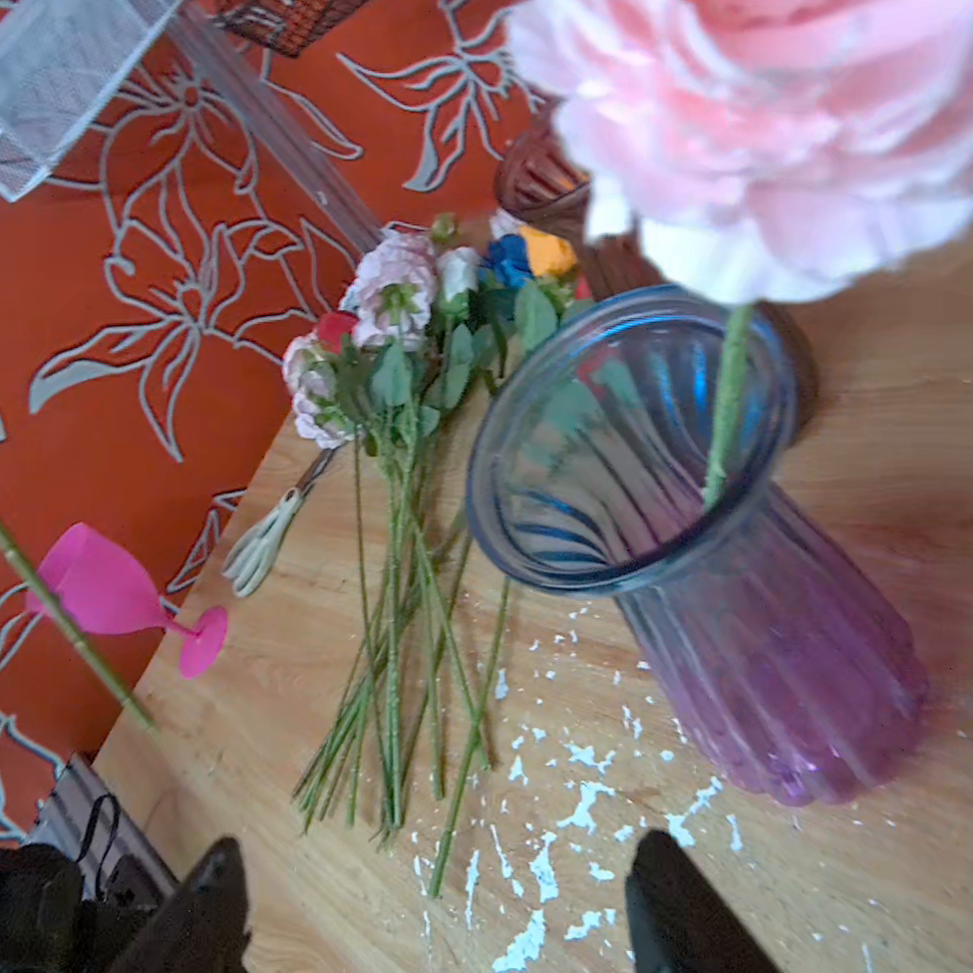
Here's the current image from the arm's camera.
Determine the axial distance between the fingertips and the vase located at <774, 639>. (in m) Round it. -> 0.12 metres
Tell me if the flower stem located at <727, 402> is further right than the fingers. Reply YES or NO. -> YES
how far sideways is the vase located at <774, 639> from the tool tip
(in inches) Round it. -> Right by 5 inches
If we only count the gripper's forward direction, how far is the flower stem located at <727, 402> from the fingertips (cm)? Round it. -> 10 centimetres
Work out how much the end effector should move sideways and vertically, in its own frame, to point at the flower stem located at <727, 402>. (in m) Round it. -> Right by 0.08 metres, up by 0.03 metres
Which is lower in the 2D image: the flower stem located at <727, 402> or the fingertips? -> The fingertips
